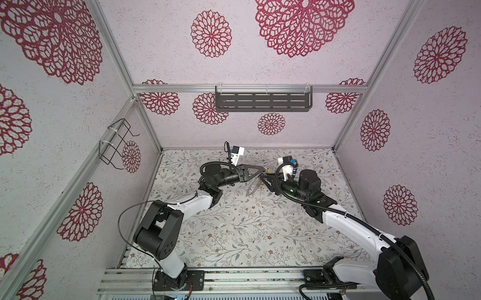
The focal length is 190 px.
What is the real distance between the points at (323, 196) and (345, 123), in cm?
71.0
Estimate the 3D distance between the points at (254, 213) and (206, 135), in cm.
58.7
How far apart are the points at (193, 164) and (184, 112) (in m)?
0.313
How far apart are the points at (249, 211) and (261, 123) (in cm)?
53.8
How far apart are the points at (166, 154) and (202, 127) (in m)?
0.303
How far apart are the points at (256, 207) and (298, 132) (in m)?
0.567
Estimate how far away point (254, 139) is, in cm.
123.9
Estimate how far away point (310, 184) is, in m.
0.604
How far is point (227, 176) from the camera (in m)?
0.707
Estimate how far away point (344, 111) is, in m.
1.083
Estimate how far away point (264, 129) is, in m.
1.181
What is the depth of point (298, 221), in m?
0.918
